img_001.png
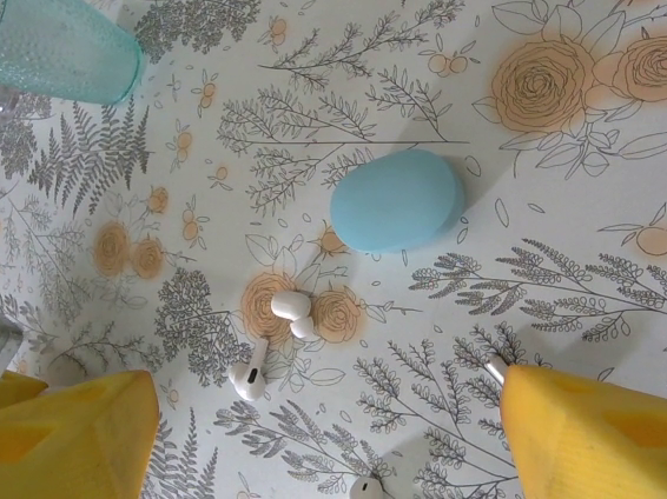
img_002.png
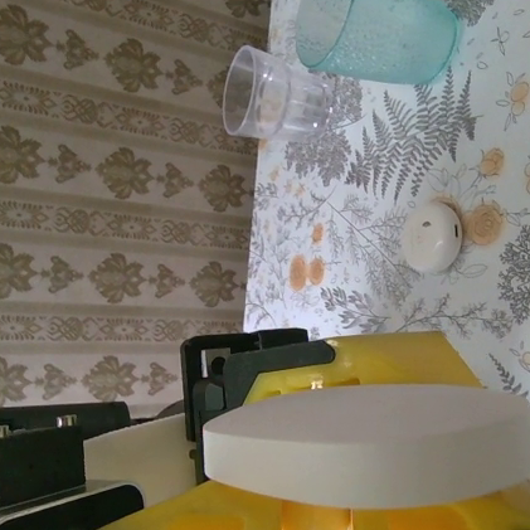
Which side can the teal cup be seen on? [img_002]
Right
